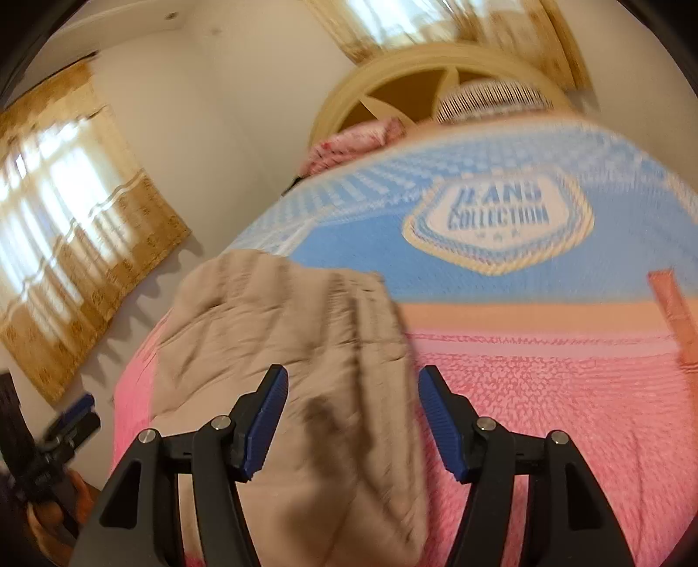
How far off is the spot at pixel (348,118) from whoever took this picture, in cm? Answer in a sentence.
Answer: From the lens, the spot at pixel (348,118) is about 151.8 centimeters away.
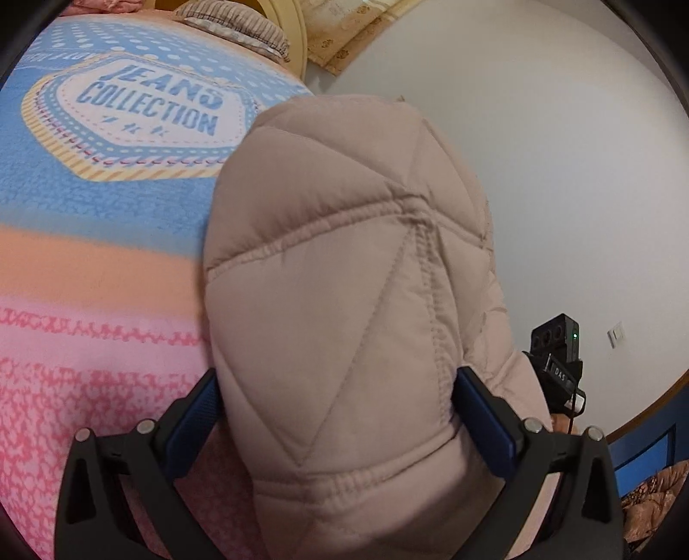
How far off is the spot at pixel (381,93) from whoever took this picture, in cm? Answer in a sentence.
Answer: From the lens, the spot at pixel (381,93) is about 149.1 centimeters away.
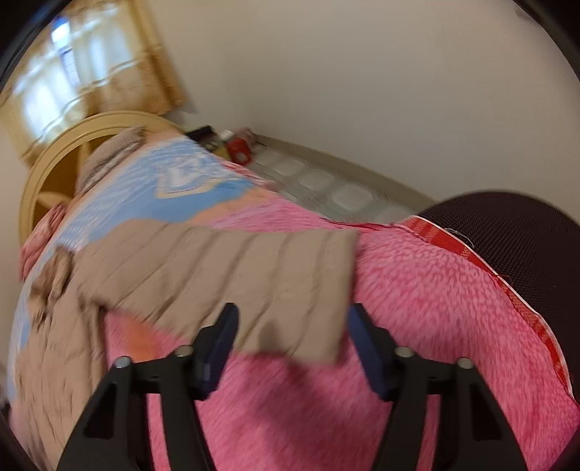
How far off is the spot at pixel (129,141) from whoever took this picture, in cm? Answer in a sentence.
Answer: From the lens, the spot at pixel (129,141) is about 102.5 centimeters away.
